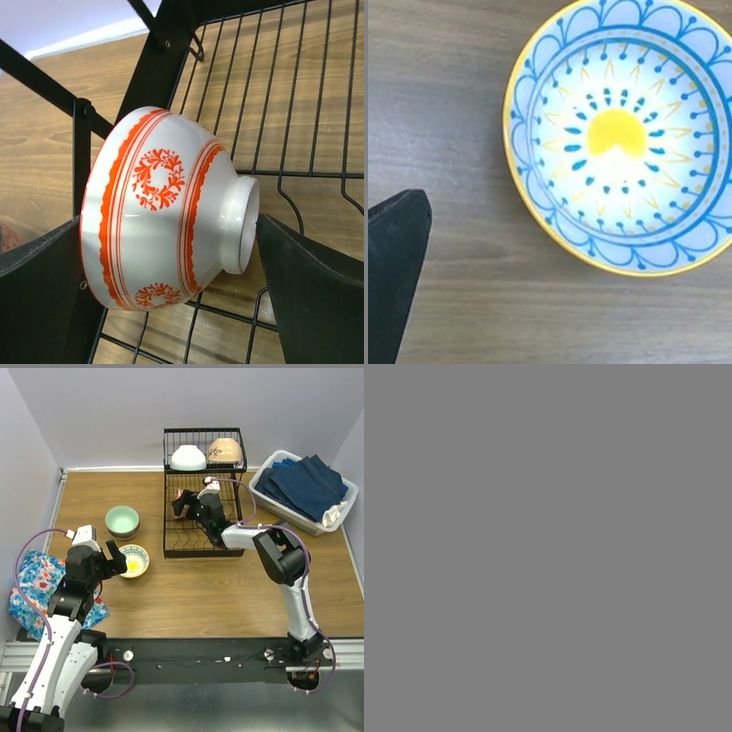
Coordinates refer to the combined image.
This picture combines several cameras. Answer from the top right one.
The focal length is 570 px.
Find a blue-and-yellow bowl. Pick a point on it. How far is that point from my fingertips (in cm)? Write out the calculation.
Where the fingertips would meet: pixel (586, 203), depth ≈ 14.9 cm
Blue-and-yellow bowl: pixel (638, 128), depth ≈ 28.6 cm
Ahead = object depth − fingertip depth = 28.6 − 14.9 = 13.7 cm
Right of the fingertips ≈ 2.0 cm
Down from the fingertips ≈ -2.0 cm
Total distance = √(ahead² + right² + down²) = √(13.7² + 2.0² + (-2.0)²) = 14.0 cm
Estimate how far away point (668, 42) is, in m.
0.27
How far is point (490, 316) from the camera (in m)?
0.28
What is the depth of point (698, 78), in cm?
27.6
